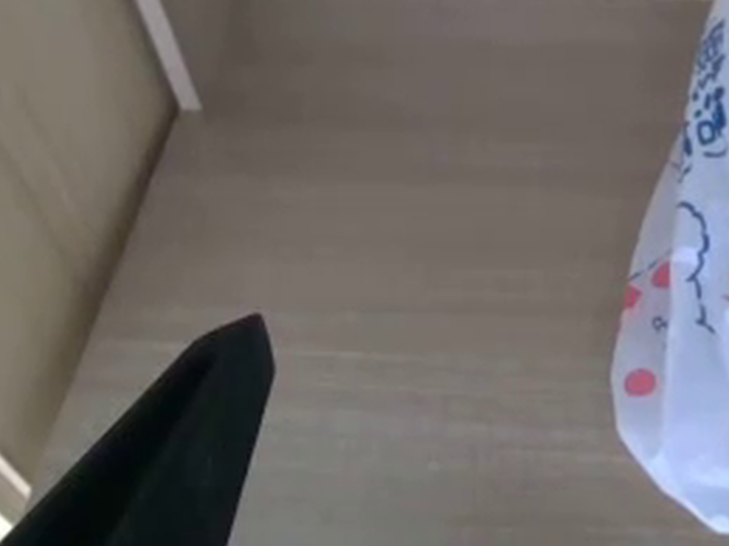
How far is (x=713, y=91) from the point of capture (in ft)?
1.612

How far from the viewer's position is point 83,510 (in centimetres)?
9.3

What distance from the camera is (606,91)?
2.179 ft

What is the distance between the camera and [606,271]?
558 millimetres

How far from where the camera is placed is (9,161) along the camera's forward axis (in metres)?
0.537

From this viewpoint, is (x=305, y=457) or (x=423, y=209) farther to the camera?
(x=423, y=209)

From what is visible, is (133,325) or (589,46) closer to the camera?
(133,325)

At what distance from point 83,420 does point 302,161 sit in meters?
0.221

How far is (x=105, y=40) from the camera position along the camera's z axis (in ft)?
2.025

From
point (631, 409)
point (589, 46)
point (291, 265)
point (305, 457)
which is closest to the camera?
point (631, 409)

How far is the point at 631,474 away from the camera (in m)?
0.467

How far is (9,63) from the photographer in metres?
0.535

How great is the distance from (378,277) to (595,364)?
14.2cm

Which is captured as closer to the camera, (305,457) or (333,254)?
(305,457)

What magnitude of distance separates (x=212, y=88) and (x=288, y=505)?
0.339 meters

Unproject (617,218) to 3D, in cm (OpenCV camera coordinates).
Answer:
(15.9, -3.5, 58.5)

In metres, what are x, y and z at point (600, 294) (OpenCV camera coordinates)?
(0.140, 0.012, 0.547)

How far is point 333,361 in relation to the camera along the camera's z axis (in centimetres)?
54.0

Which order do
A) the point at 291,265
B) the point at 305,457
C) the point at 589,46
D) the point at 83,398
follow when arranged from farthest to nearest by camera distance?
the point at 589,46 → the point at 291,265 → the point at 83,398 → the point at 305,457

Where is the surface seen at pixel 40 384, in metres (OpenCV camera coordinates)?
(-0.179, 0.065, 0.568)

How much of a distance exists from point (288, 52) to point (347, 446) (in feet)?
1.119

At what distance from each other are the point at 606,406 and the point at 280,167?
0.277 m

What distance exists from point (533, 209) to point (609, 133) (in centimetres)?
8.9
